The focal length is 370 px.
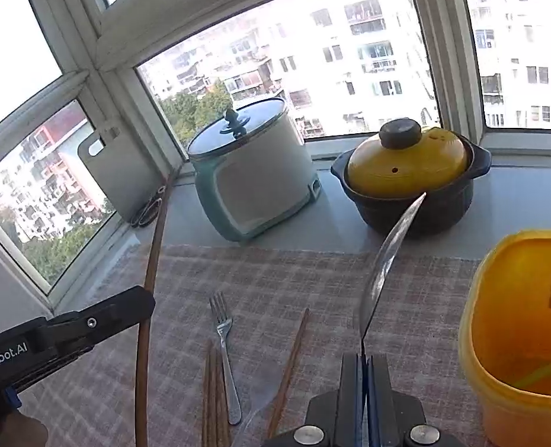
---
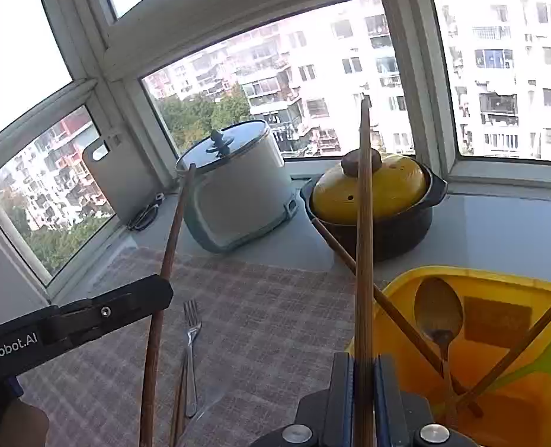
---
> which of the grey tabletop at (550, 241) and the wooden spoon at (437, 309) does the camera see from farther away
the grey tabletop
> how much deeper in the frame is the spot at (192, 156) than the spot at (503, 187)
13.6cm
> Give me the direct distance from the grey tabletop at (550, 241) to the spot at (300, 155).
49.1cm
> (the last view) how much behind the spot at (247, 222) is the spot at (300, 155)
15.1cm
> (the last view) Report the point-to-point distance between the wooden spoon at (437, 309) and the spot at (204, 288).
39.2cm
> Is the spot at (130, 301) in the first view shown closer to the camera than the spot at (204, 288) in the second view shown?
yes
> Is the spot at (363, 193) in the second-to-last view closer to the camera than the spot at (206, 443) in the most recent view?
no
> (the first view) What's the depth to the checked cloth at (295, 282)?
44.0cm
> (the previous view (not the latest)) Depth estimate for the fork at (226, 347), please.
40.7cm
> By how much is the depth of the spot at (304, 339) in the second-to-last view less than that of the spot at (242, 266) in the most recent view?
18.1cm
